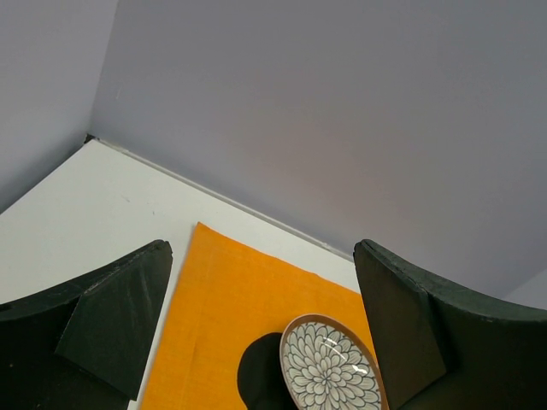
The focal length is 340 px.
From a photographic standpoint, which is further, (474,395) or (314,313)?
(314,313)

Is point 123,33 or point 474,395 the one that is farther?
point 123,33

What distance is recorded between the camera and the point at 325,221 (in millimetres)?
838

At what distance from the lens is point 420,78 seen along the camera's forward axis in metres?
0.633

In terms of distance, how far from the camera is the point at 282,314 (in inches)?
23.62

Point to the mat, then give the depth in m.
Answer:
[231, 299], 0.569 m

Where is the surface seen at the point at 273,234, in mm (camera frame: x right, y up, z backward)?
(-7, -57, -776)

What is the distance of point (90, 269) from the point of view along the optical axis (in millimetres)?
478

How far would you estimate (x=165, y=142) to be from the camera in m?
0.729

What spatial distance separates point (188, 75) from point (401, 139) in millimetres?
454

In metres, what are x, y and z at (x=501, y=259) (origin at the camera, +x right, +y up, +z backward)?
(0.607, -0.133, -0.891)

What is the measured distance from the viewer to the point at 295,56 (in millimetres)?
621

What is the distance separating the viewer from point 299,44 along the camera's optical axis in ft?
1.994

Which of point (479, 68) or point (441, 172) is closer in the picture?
point (479, 68)

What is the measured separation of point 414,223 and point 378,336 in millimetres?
776

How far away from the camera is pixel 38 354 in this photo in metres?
0.068

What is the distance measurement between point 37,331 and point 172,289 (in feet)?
1.584

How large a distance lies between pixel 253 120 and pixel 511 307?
0.663 metres
